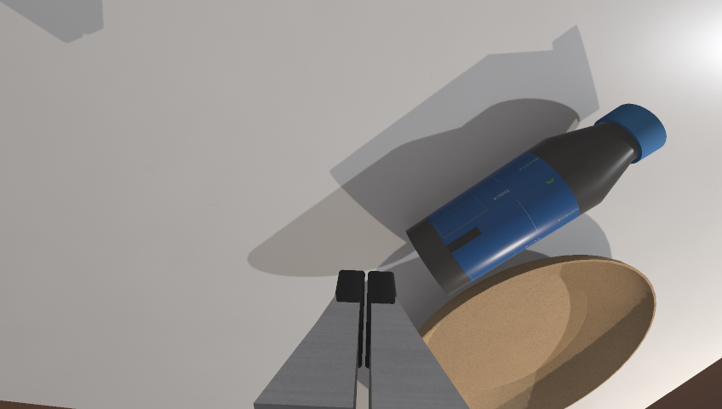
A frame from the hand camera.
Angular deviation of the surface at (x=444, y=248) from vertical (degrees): 42 degrees
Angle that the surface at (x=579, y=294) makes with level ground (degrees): 0 degrees
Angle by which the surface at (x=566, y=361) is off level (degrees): 23 degrees
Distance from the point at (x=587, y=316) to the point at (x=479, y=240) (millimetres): 209mm
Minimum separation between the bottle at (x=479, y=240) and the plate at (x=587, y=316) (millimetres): 19mm
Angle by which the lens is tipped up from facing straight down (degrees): 32 degrees
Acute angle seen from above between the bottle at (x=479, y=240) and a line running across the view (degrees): 34 degrees
